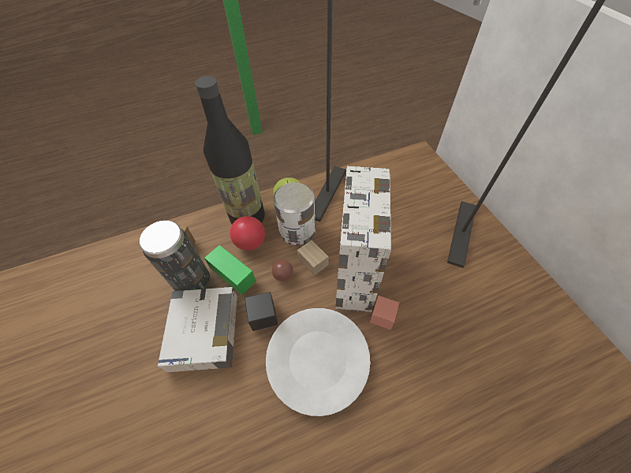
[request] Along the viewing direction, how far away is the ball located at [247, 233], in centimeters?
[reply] 60.6 cm
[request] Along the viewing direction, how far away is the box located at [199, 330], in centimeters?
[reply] 52.3 cm
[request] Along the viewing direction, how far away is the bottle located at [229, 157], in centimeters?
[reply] 52.9 cm
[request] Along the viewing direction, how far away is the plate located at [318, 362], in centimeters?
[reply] 52.7 cm
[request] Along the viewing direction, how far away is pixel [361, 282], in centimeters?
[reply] 48.9 cm
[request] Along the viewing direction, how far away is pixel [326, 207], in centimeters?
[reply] 70.1 cm
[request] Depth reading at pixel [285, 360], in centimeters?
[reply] 52.7 cm
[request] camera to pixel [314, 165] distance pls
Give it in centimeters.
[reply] 189.6 cm
